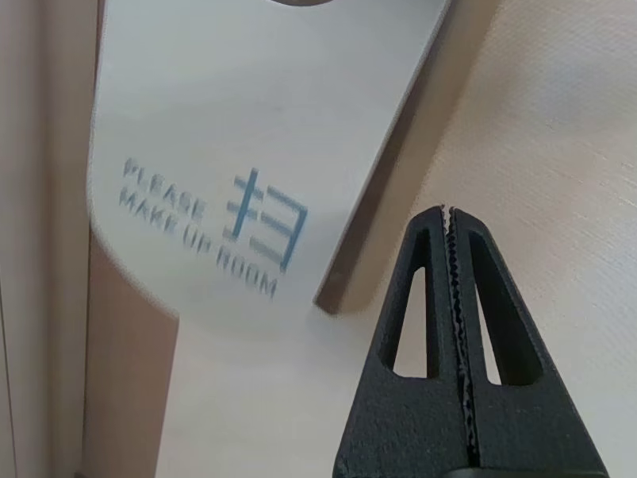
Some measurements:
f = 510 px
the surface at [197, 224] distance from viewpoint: 157 millimetres
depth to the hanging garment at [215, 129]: Not in this picture
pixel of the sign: [218, 163]
